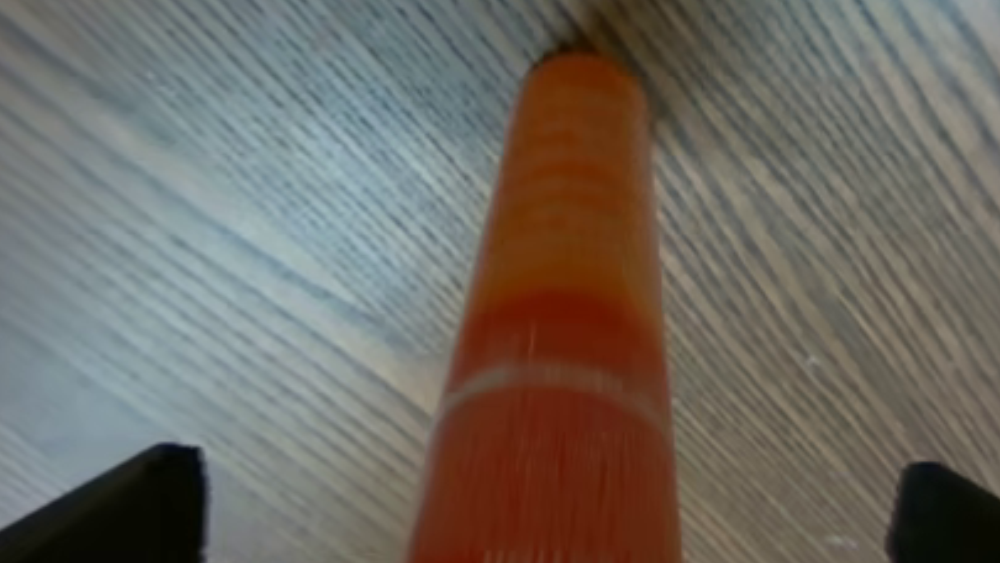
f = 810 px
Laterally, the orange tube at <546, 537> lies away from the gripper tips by 0.001 meters to the right.
